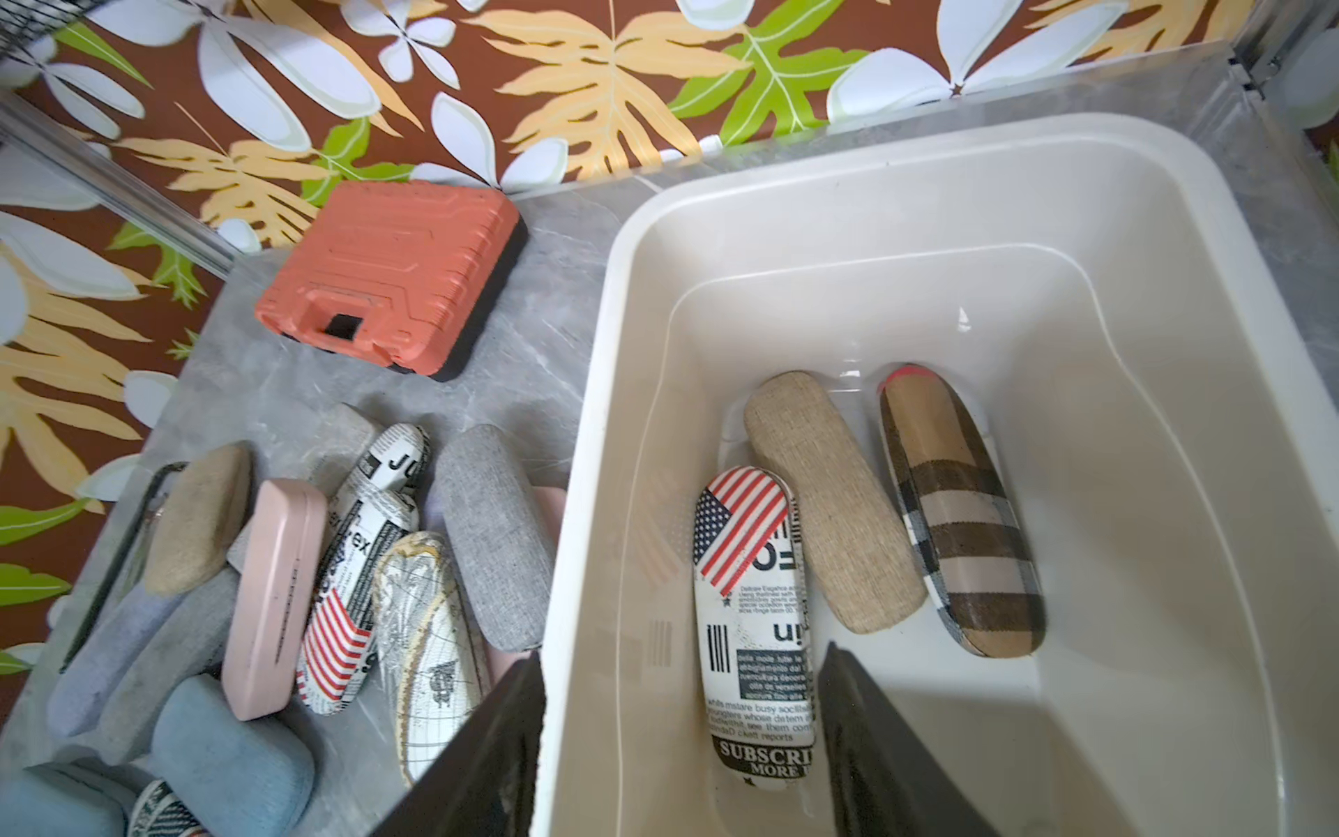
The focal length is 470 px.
(1) From this photo, how wide is the flag newspaper case seen at (754,615) (cm)? Round it. Reply in plain English.
Solution: roughly 6 centimeters
(2) How wide is the tan woven case seen at (827,500) from the gripper's point of view (cm)? Round it. Reply in plain English.
Solution: 5 centimeters, roughly.
(3) what is distance of the plaid case seen at (957,508) to the camera
Answer in cm. Round it. Reply in plain English.
Solution: I'd estimate 25 centimeters.
(4) How far away from the viewer does the flag newspaper case seen at (754,615) sit (cm)? Round it. Reply in plain English.
Solution: 26 centimeters, roughly.
(5) From where this photo was taken, how far away is the tan woven case seen at (827,500) (cm)? Round it. Reply in plain English.
Solution: Roughly 29 centimeters.
